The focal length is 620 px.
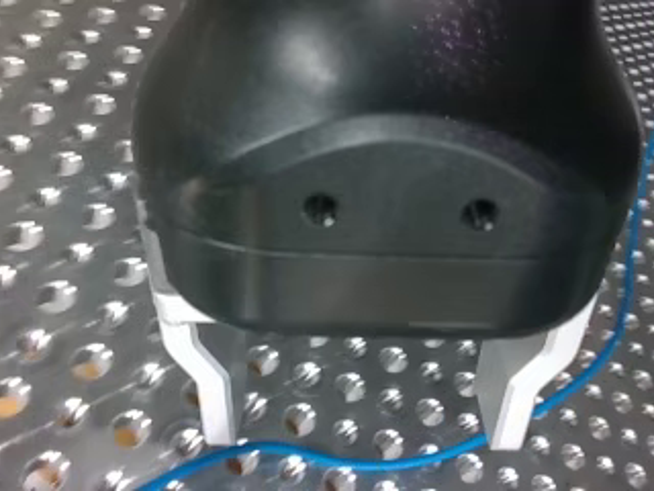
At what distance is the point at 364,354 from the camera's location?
0.19 metres

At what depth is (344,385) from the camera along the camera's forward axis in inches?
7.20

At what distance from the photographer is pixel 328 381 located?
182mm

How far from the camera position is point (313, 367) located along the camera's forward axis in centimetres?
18.2
